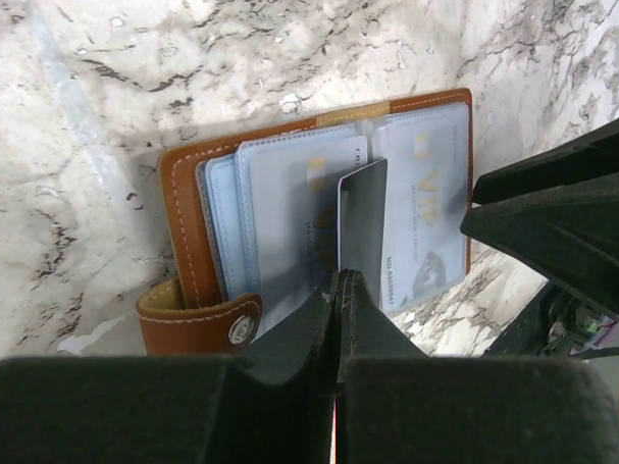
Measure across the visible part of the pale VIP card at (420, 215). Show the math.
True span ≈ 9.2 cm
Edges: (420, 111), (420, 301)
Span in the image = 301 - 111 = 190 px
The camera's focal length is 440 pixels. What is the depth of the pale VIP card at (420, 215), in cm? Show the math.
Depth = focal length × true span / span in the image = 440 × 9.2 / 190 = 21.3 cm
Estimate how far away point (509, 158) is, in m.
0.27
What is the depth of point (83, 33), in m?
0.11
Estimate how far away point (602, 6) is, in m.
0.30
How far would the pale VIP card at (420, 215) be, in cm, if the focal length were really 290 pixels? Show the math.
Depth = focal length × true span / span in the image = 290 × 9.2 / 190 = 14.0 cm
